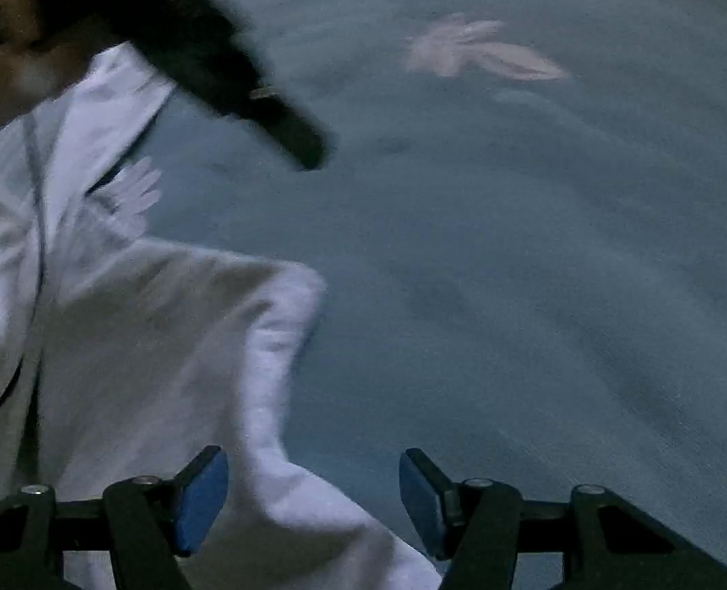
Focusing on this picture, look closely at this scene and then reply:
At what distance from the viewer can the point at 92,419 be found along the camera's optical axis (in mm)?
247

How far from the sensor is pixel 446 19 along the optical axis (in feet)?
1.097

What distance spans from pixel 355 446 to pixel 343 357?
0.138ft

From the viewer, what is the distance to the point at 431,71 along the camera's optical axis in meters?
0.307

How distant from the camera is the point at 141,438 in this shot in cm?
22.8

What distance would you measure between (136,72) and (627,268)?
1.539ft

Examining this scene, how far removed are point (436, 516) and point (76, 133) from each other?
46.0 cm

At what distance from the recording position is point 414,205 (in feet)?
0.843

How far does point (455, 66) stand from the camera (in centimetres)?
30.3

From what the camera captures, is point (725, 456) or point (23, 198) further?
point (23, 198)

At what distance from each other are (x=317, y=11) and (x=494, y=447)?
0.385m

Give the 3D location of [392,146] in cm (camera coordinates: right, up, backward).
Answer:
(1.8, 8.5, -28.3)

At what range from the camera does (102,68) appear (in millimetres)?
462

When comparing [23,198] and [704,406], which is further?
[23,198]

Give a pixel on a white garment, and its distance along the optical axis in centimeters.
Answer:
(143,337), 26.1 centimeters

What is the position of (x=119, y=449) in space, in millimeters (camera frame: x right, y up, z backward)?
(-124, -78, -230)

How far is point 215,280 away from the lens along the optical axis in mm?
255

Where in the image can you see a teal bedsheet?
(538,249)

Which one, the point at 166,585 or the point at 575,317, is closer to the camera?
the point at 166,585
